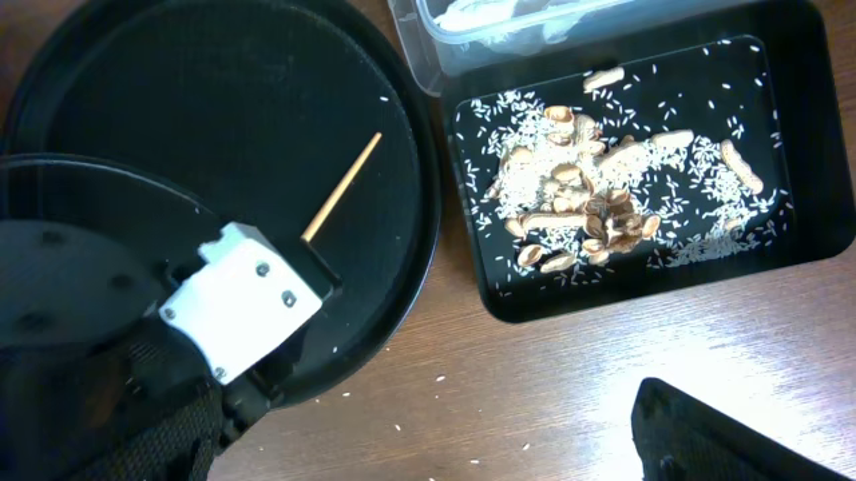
**lateral offset of the black tray near (780,55) from the gripper fingers? No need to be exact. Spell it out.**
twenty-seven centimetres right

**For the black tray near (780,55), give the up-or-down offset from the gripper's boresight in the wrist image. No need to be exact. Spell it out.**
six centimetres up

**Along the approach direction, how far must the gripper still advance to reach the black tray near (780,55)? No need to be exact. Spell it out.**
twenty-nine centimetres

